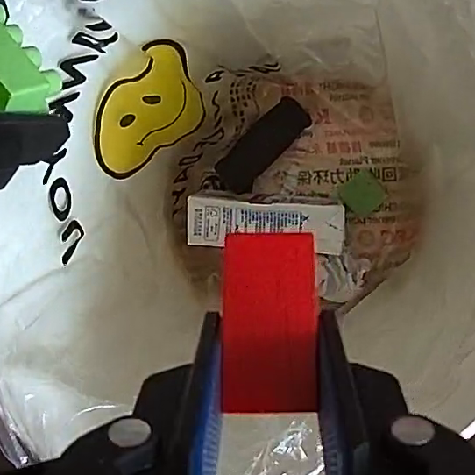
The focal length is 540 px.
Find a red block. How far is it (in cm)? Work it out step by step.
Location: (271, 269)
Edge pixels: (269, 234), (269, 413)
Apparent size = 413 - 234 = 179 px
Physical size ≈ 3.9 cm
Depth = focal length · physical size / apparent size = 540 · 3.9 / 179 = 11.8 cm
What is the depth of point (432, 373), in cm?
20.0
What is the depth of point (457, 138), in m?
0.26
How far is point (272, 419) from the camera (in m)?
0.19
